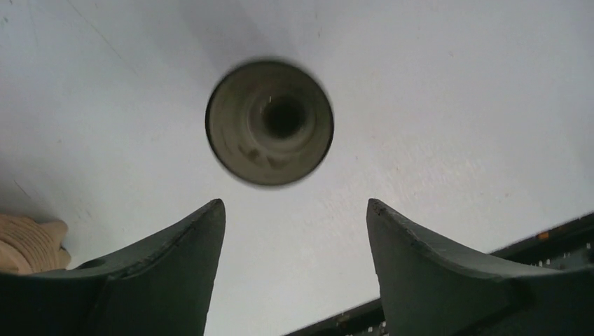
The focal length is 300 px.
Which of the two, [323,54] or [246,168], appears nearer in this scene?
[246,168]

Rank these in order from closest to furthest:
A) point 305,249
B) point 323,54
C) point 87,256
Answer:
point 323,54 → point 305,249 → point 87,256

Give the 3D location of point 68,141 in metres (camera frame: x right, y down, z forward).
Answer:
(-0.248, -0.030, 0.322)

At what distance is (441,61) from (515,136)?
0.332ft

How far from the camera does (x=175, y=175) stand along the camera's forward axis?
1.060ft

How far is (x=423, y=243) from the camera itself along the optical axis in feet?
0.289

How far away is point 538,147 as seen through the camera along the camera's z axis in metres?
0.280

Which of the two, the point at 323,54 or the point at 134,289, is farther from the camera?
the point at 323,54

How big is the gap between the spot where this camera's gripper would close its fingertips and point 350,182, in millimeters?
168

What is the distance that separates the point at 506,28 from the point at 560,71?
0.062 metres

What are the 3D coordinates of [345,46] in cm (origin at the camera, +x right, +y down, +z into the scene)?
(4.2, -11.0, 26.9)

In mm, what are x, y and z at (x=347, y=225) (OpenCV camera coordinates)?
(53, 60, 323)

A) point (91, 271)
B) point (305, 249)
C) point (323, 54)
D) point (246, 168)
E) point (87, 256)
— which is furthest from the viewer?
point (87, 256)

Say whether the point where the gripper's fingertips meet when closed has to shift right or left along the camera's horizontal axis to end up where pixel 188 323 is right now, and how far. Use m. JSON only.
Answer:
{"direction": "left", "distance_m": 0.035}

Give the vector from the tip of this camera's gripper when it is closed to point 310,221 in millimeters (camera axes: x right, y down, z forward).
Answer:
(15, 39, 176)

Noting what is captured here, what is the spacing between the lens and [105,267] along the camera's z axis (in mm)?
69

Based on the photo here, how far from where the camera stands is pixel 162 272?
3.19 inches

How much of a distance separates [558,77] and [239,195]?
1.041 feet

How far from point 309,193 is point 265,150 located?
68 millimetres

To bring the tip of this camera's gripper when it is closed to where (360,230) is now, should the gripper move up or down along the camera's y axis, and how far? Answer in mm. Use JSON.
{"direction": "down", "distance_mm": 48}

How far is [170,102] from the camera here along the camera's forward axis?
11.78 inches

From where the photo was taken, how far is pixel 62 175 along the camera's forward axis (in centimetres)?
33.6

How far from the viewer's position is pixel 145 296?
7.2cm

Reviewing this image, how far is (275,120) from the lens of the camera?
0.292 m

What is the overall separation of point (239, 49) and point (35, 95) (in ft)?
0.733

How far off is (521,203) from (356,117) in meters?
0.188

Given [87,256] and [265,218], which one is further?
[87,256]
